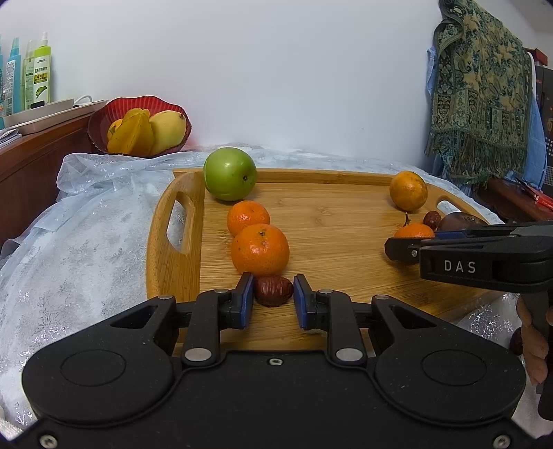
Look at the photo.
Any idea how far the wooden tray located at (331, 207) is from the green apple located at (229, 179)?
approx 0.122 metres

Any idea how far the point at (163, 23) is from the red date located at (273, 290)?
approx 0.658 metres

Any idea how far the point at (162, 24) is from the point at (204, 104)?
approx 0.250 metres

Any idea how far the point at (344, 126) is from the point at (318, 143)?
approx 0.090 metres

